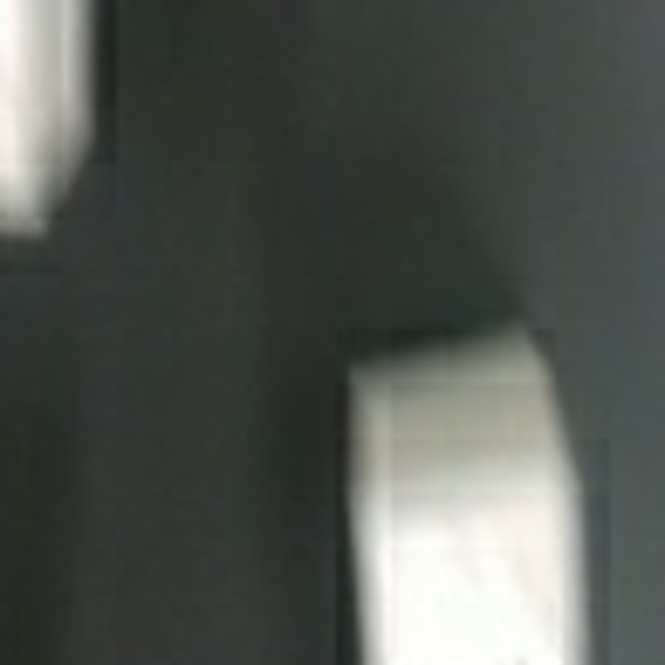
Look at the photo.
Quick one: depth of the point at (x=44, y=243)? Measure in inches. About 6.6 in
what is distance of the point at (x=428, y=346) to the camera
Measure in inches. About 6.7 in
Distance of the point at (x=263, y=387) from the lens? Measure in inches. About 6.8 in
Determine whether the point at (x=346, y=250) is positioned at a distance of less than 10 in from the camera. Yes
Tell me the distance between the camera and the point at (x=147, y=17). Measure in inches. About 6.3 in
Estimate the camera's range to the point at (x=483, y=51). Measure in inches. About 6.4 in
